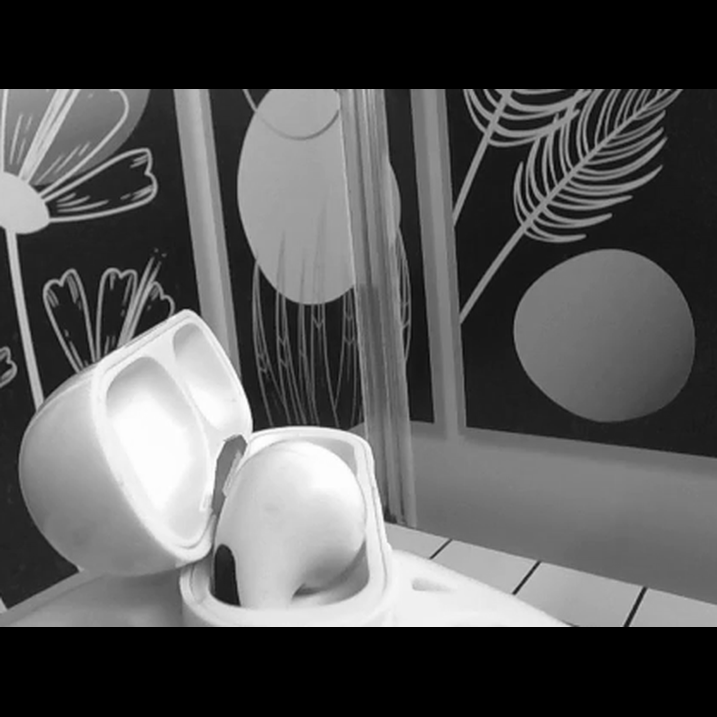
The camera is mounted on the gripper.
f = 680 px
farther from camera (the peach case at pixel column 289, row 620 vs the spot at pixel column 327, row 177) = The spot at pixel column 327, row 177.
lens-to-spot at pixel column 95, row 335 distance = 53.5 cm.
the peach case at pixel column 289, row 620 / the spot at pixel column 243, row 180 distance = 64.6 cm.
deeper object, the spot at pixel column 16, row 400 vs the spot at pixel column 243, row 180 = The spot at pixel column 243, row 180.
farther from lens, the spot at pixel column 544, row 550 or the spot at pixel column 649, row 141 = The spot at pixel column 544, row 550.
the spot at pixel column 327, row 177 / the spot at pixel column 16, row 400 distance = 44.1 cm.
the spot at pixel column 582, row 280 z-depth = 72.5 cm.
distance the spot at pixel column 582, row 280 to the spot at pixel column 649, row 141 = 14.5 cm.
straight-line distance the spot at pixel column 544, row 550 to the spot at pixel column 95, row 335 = 56.0 cm.
